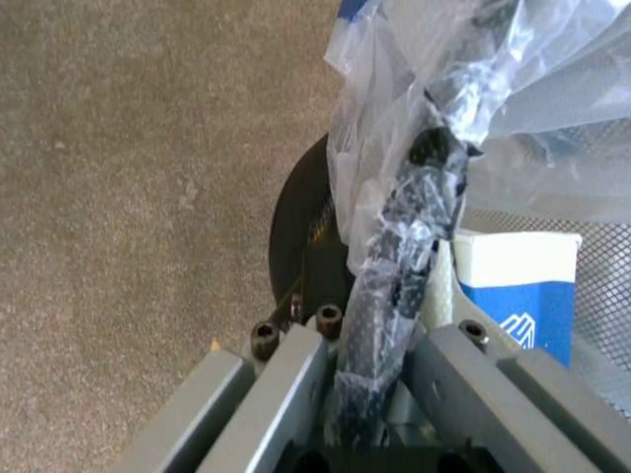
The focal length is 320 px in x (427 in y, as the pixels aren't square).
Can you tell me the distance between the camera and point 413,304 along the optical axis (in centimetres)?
8.2

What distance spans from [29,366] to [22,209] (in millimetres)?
92

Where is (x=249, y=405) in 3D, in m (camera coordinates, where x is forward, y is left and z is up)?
(0.071, 0.014, -0.027)

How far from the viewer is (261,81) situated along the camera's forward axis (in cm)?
35.2

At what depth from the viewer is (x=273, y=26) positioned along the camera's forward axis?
0.366 m

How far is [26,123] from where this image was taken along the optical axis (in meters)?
0.258

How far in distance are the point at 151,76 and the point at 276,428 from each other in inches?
12.36

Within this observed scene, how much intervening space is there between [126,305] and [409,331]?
0.270m

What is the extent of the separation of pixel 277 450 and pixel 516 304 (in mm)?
182

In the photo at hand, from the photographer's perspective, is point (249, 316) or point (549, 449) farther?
point (249, 316)

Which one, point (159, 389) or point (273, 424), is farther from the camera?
point (159, 389)

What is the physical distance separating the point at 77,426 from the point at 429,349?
11.51 inches

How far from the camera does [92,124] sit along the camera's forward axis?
0.278 m

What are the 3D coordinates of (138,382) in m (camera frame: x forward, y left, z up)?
(0.275, 0.152, -0.092)

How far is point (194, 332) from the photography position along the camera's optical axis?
0.299 meters

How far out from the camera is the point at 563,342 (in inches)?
8.09

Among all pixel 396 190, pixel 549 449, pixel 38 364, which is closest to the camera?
pixel 549 449

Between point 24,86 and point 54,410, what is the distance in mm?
199

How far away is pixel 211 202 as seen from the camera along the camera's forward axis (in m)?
0.316

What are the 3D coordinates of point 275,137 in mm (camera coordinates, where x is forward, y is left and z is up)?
(352, 42, 85)

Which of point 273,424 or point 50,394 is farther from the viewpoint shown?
point 50,394

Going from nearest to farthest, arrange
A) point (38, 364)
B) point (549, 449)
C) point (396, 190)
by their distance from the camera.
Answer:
point (549, 449), point (396, 190), point (38, 364)

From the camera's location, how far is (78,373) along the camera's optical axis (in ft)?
0.844
